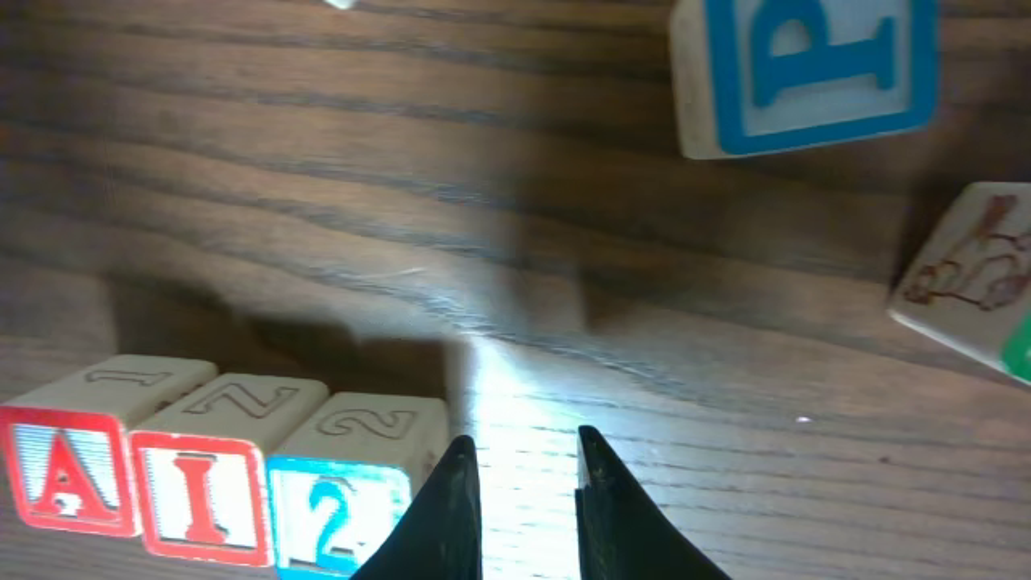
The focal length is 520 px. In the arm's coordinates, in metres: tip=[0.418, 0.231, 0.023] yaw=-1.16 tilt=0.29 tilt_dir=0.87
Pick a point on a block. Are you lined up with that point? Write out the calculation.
Block: at (66, 424)
Spot straight below the gripper: (527, 412)
Offset right in the picture ≈ -0.091 m
Offset up in the picture ≈ 0.005 m, after correcting for the viewing angle (in raw pixels, the point is below the landing spot)
Picture right, in the arm's axes = (cos(yaw), sin(yaw)) = (cos(-1.16), sin(-1.16)) = (0.399, -0.917)
Picture up, in the arm's axes = (-sin(yaw), cos(yaw)) = (0.917, 0.399)
Move = offset right * picture right + offset up * picture up = -0.091 * (0.399, -0.917) + 0.005 * (0.917, 0.399) = (-0.032, 0.085) m
New position = tip + move = (0.418, 0.231) + (-0.032, 0.085) = (0.386, 0.316) m
Distance to move = sqrt((-0.032)^2 + 0.085^2) = 0.091 m
Lined up (within 0.02 m)? 0.091 >= 0.02, so no
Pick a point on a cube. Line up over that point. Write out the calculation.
Cube: at (202, 443)
Spot straight below the gripper: (527, 412)
Offset right in the picture ≈ -0.061 m
Offset up in the picture ≈ 0.003 m
Picture right, in the arm's axes = (cos(yaw), sin(yaw)) = (cos(-1.16), sin(-1.16)) = (0.399, -0.917)
Picture up, in the arm's axes = (-sin(yaw), cos(yaw)) = (0.917, 0.399)
Move = offset right * picture right + offset up * picture up = -0.061 * (0.399, -0.917) + 0.003 * (0.917, 0.399) = (-0.022, 0.057) m
New position = tip + move = (0.418, 0.231) + (-0.022, 0.057) = (0.396, 0.288) m
Distance to move = sqrt((-0.022)^2 + 0.057^2) = 0.061 m
Lined up before moving (within 0.02 m)? 0.061 >= 0.02, so no
